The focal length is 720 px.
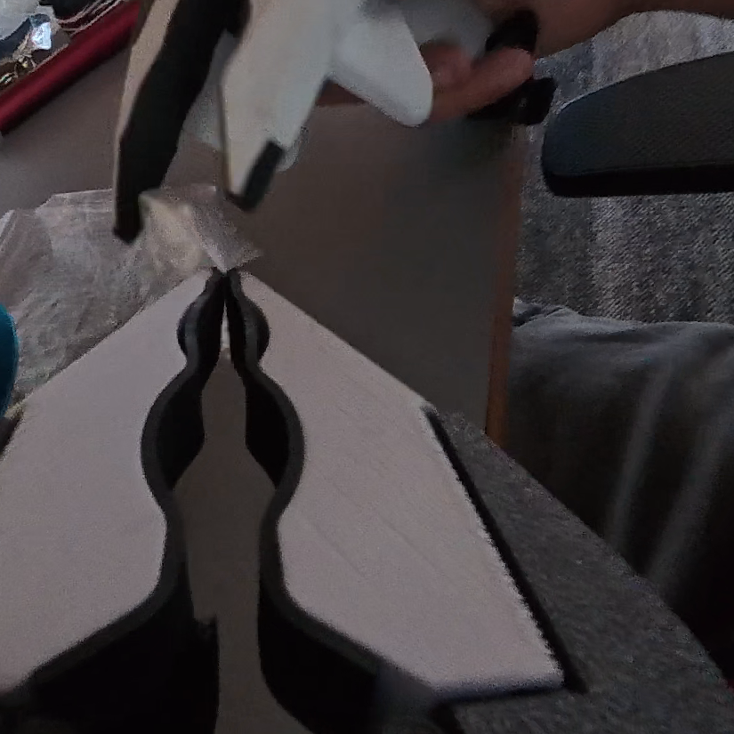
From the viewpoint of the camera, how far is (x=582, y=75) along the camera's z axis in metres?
1.525

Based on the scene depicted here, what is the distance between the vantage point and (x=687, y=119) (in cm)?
37.1

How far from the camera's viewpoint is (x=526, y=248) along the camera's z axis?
50.38 inches

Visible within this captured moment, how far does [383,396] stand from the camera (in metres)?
0.102

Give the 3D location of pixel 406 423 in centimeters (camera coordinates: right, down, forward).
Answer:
(0.4, 0.7, 9.7)

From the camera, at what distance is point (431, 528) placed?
3.23 inches

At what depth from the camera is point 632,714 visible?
68 mm

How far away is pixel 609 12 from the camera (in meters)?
0.258

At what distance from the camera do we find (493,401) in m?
0.212

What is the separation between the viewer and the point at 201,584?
19.6 cm
